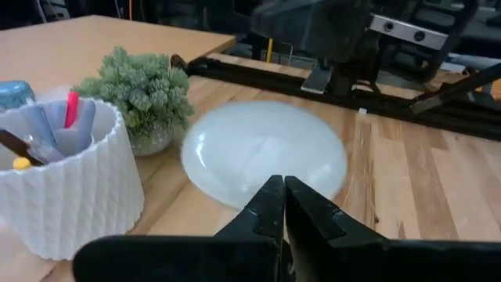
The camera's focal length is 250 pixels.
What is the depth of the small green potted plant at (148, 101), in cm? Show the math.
Real size ≈ 12.5 cm
Edges: (105, 56), (174, 129)
Size in the image = √((174 − 105)² + (129 − 56)²) = 100 px
Distance from the camera = focal length × real size ÷ size in the image = 250 × 12.5 ÷ 100 = 31.2 cm
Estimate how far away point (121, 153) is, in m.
0.234
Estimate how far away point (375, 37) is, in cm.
18.4
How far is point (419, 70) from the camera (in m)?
0.174
